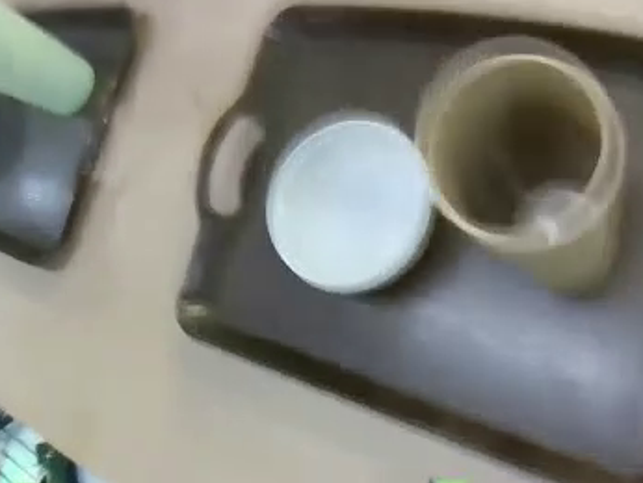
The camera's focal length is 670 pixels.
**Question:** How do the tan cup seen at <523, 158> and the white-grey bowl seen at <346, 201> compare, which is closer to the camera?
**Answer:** The tan cup is closer.

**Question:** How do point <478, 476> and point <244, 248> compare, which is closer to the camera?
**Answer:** Point <478, 476> is closer.

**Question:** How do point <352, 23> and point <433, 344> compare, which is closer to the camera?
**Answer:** Point <433, 344> is closer.

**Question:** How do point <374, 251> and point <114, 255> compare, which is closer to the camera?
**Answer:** Point <374, 251> is closer.

